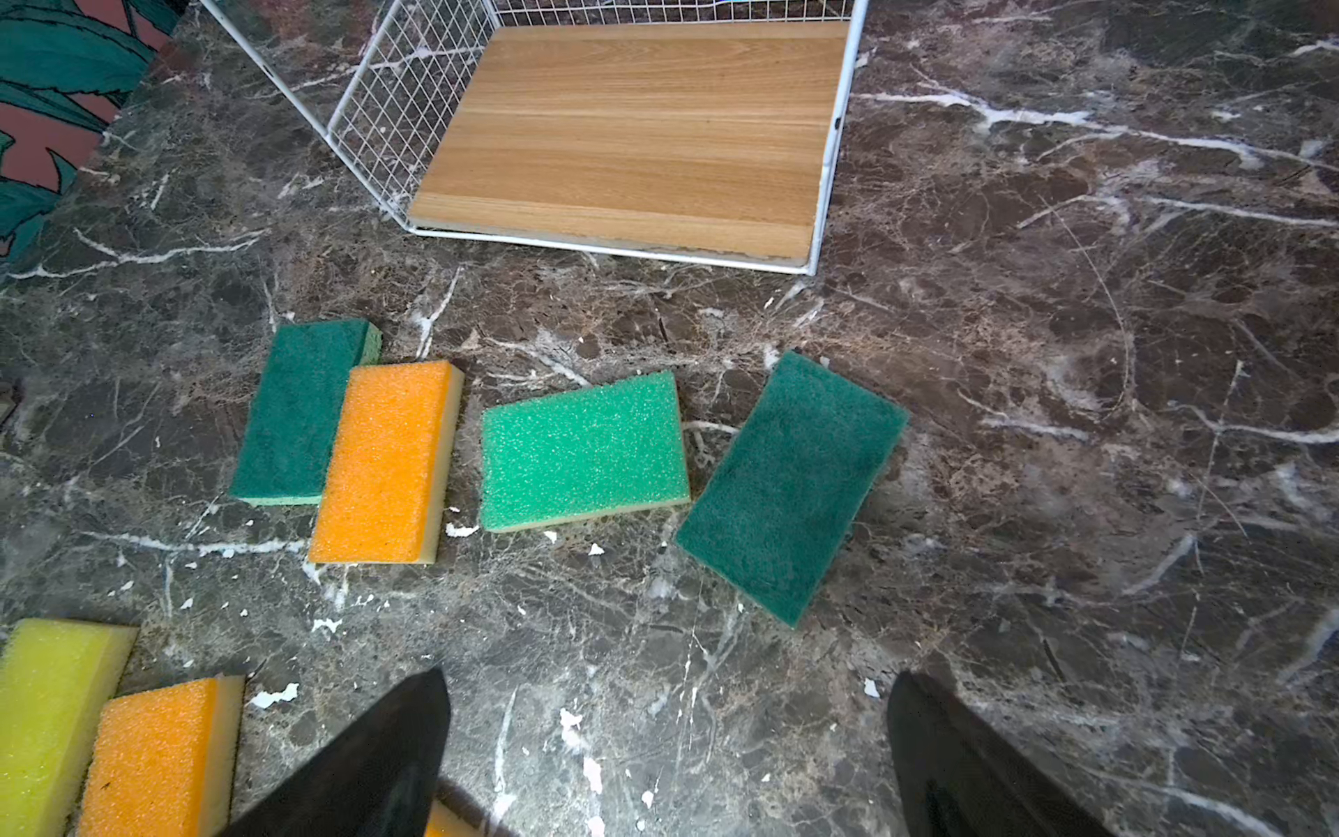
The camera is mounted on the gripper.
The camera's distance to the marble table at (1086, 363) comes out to 0.246 m.
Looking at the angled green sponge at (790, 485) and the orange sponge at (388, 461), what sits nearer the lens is the angled green sponge.
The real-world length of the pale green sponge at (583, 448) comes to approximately 0.115 m.
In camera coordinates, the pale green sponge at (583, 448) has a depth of 0.262 m.
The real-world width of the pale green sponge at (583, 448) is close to 0.071 m.
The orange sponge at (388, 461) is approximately 0.075 m in width.
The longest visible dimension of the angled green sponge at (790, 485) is 0.114 m.
